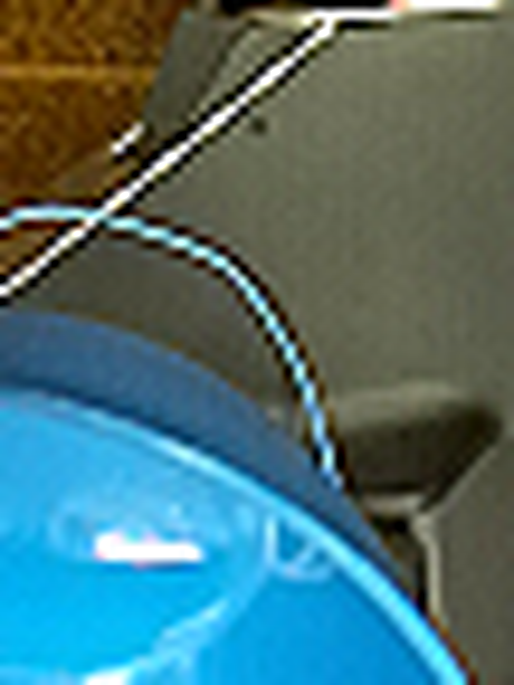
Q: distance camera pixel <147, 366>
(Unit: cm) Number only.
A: 15
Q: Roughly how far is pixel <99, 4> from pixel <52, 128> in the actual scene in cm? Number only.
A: 11
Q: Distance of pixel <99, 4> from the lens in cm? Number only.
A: 68
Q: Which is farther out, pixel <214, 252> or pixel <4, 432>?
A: pixel <214, 252>
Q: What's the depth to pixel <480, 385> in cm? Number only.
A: 45
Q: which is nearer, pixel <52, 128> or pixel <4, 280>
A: pixel <4, 280>
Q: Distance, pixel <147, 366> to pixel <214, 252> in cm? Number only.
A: 25
